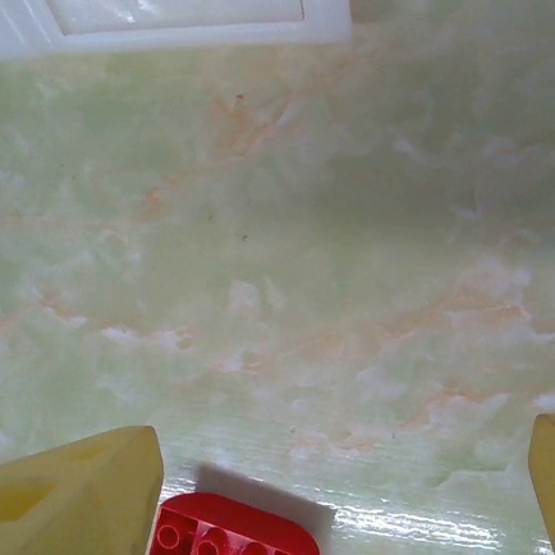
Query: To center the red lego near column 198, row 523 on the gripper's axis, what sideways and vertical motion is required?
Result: left 2.1 inches / down 3.9 inches
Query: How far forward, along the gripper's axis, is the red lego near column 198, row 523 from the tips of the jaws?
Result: approximately 2.2 inches
